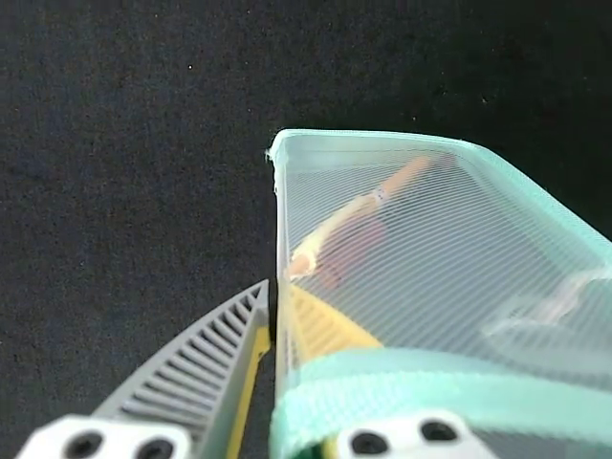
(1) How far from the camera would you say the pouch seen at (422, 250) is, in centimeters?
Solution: 22.0
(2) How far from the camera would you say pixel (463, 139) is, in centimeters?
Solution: 25.1
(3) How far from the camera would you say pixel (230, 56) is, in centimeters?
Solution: 24.5
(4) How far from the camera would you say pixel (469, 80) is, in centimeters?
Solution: 24.6
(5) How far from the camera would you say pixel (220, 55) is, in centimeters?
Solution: 24.5
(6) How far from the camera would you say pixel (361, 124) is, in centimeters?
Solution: 25.0
